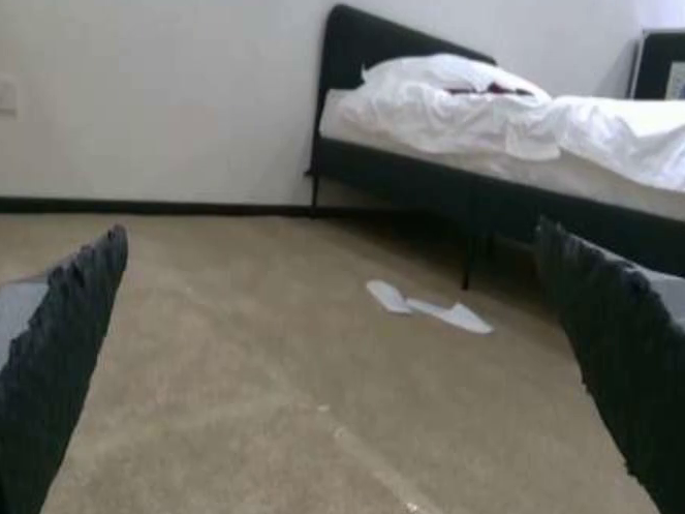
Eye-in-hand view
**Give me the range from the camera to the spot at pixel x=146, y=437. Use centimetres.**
It's about 80.6 centimetres away.

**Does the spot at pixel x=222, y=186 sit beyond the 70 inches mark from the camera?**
yes

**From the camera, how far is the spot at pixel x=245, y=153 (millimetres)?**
I'd estimate 2402 millimetres.

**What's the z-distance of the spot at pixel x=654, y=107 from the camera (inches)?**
60.0 inches, roughly.

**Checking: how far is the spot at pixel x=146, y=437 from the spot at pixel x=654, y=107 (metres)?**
Approximately 1.504 metres.

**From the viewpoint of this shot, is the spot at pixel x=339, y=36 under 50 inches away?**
no

